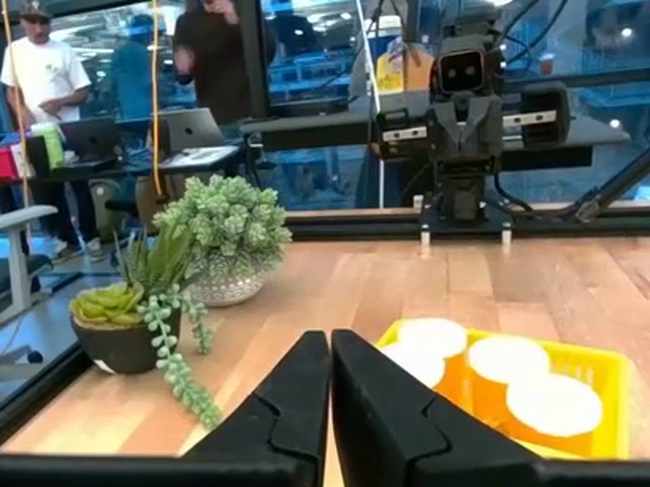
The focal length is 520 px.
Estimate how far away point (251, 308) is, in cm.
58.3
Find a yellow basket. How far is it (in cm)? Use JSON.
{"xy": [596, 367], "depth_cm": 32.3}
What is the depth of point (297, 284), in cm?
63.5
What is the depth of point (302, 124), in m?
1.150
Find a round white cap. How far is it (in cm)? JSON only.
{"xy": [438, 335], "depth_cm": 34.5}
